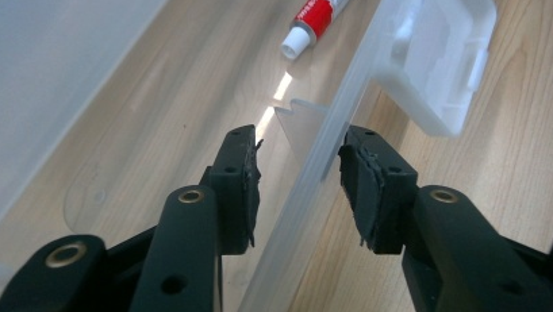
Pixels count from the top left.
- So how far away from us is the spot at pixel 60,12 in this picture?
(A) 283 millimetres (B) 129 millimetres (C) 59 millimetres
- (A)
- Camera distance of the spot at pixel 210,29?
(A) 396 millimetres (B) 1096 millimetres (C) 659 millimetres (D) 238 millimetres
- (D)
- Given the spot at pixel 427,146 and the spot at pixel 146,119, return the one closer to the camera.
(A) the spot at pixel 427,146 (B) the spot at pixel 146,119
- (A)
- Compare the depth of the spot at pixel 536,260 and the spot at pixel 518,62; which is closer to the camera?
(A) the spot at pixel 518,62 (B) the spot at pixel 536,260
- (B)
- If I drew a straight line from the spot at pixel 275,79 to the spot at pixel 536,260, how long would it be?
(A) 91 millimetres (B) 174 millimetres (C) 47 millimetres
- (B)
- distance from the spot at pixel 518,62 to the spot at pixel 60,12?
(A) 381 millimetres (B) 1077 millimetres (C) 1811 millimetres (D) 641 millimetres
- (A)
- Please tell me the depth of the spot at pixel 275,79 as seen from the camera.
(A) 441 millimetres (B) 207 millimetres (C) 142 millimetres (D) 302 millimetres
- (B)
